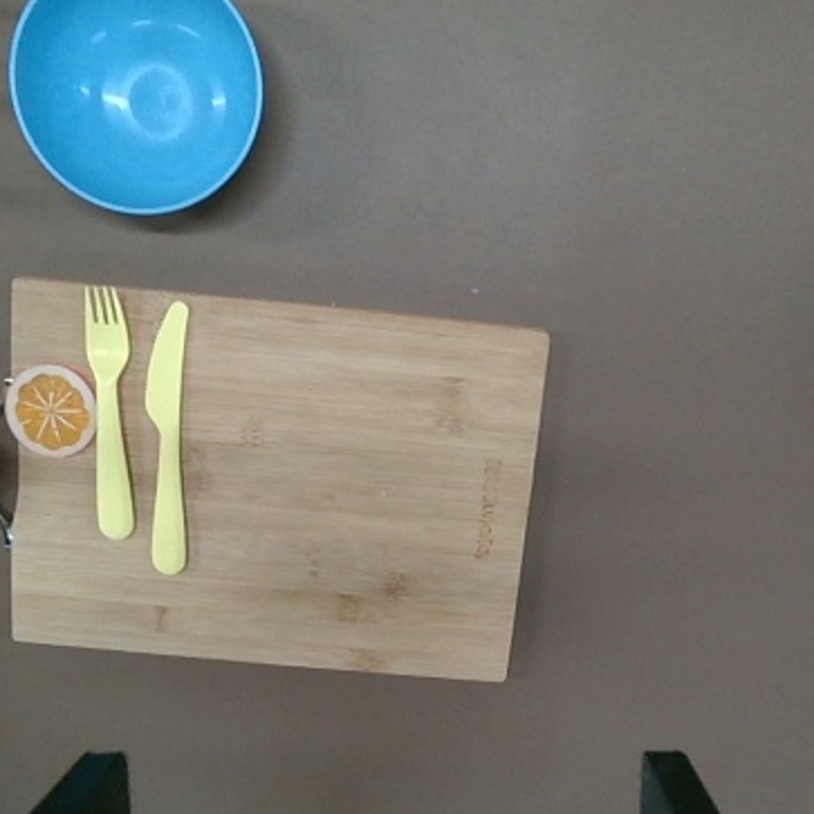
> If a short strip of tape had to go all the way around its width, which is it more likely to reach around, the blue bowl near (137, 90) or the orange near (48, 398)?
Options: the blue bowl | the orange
the orange
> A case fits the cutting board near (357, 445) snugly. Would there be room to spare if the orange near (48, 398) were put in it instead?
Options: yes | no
yes
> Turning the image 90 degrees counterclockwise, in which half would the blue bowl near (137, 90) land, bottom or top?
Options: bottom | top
bottom
